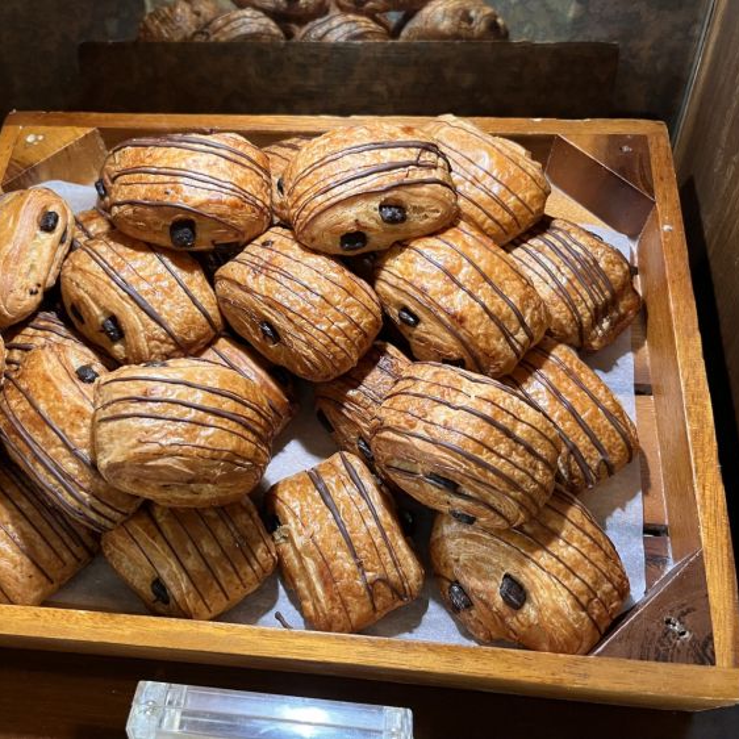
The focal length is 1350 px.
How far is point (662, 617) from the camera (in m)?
0.664
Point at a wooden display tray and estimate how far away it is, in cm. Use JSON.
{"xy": [672, 462], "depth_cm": 73.5}
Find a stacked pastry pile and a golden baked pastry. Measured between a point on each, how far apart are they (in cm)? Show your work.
Stacked pastry pile: at (217, 406), depth ≈ 65.5 cm
Golden baked pastry: at (533, 577), depth ≈ 67.0 cm
Offset in the image plane ≈ 17.7 cm
Depth offset = 67.0 − 65.5 = 1.5 cm
Total distance = √(offset in the image plane² + depth offset²) = √(17.7² + 1.5²) = 17.8 cm
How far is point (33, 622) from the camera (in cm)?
66.5
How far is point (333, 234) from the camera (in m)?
0.705
